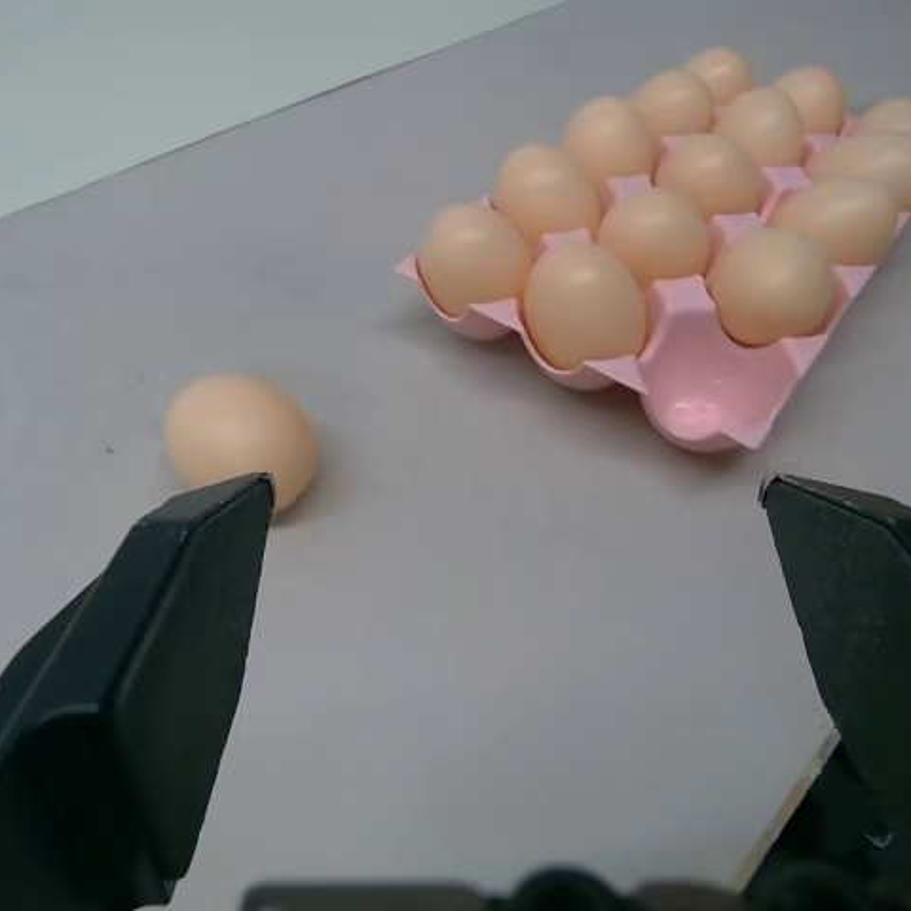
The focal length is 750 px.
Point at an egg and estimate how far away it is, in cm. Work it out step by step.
Location: (234, 426)
Opposite edges: (165, 415), (317, 457)
Apparent size = √((317 − 165)² + (457 − 415)²) = 158 px
Actual size ≈ 4.2 cm
Distance from the camera = focal length × actual size / apparent size = 750 × 4.2 / 158 = 19.9 cm
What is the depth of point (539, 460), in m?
0.230
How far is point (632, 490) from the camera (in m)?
0.222
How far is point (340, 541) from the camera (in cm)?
20.9
